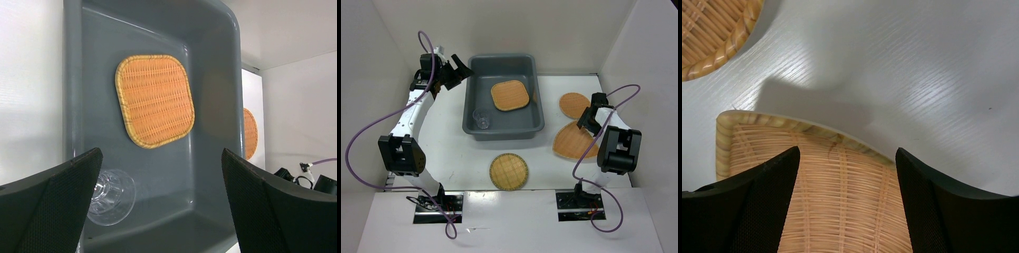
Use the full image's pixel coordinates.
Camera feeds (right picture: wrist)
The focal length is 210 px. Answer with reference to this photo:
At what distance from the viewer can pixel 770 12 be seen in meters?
0.139

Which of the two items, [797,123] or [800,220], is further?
[800,220]

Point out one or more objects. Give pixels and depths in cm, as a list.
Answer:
- fan-shaped plate [840,206]: 20.7 cm

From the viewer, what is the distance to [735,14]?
0.126m

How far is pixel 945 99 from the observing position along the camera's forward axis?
0.564ft

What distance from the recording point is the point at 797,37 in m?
0.146

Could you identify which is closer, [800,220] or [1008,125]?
[1008,125]

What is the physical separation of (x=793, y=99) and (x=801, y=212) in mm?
116

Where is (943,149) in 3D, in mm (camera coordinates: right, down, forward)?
(84, 23, 195)

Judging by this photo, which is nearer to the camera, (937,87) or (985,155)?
(937,87)

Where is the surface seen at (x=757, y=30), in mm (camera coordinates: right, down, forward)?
(-69, -66, 144)

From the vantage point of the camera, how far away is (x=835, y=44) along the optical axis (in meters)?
0.149

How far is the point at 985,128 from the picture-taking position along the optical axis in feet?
0.611

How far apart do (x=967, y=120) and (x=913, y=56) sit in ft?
0.254

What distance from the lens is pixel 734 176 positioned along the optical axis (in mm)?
93

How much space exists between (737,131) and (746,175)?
84 mm

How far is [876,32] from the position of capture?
0.481 ft

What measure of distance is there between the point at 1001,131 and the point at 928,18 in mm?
125
